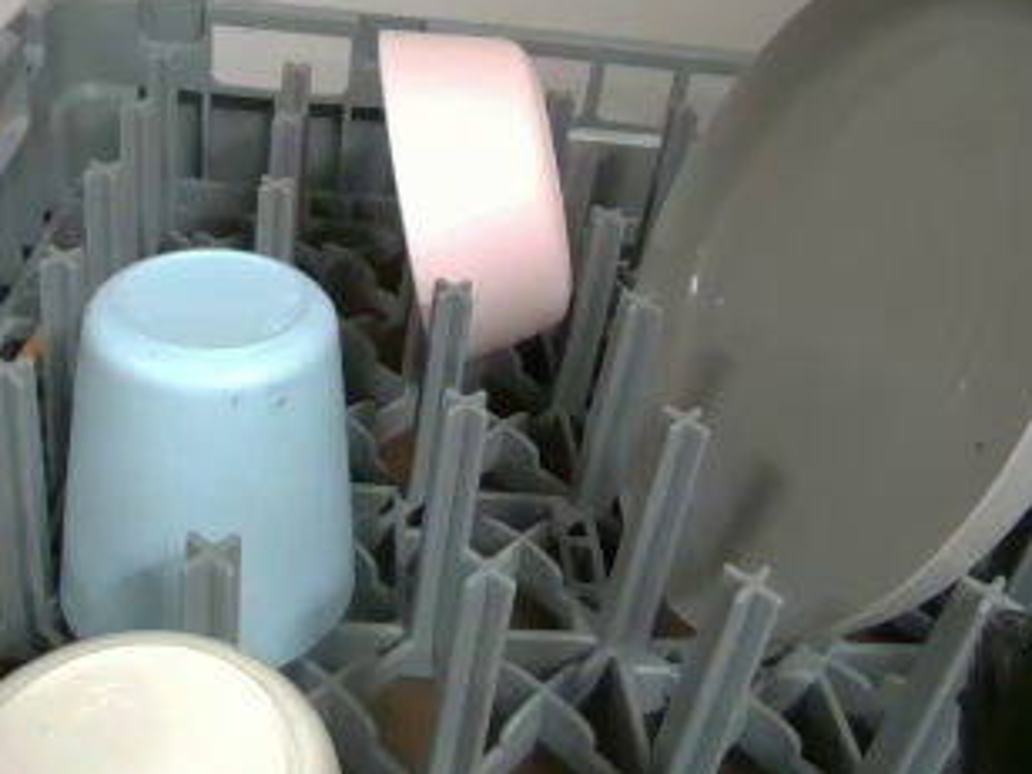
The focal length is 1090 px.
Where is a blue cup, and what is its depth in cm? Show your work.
Location: (206, 433)
Opposite edges: (71, 450), (345, 462)
Apparent size = sqrt((345 - 71)**2 + (462 - 450)**2) = 274 px
Physical size ~ 6.2 cm
Depth = focal length * physical size / apparent size = 1090 * 6.2 / 274 = 24.7 cm
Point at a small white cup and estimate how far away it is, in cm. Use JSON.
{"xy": [139, 758], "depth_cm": 14.6}
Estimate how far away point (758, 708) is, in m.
0.273
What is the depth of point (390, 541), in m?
0.326
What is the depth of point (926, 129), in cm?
28.1
